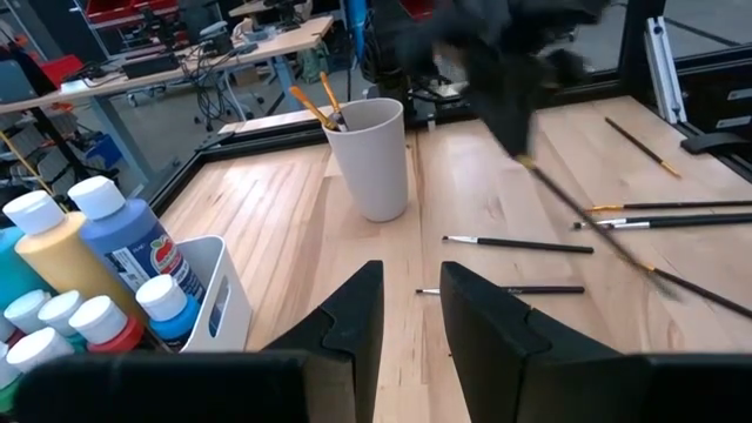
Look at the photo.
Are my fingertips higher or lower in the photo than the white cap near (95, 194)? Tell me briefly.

The fingertips are lower in the photo.

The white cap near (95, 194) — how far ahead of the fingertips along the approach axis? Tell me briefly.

Estimated 15.5 centimetres.

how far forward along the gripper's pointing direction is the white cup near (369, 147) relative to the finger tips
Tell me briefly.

About 26.8 centimetres along the axis.

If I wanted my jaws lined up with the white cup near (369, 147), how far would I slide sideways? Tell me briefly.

Around 2.0 centimetres left.

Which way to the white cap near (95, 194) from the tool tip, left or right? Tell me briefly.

Should be left.

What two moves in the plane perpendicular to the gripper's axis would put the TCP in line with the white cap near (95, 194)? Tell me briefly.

The gripper should go 20.9 centimetres left and 2.1 centimetres down.

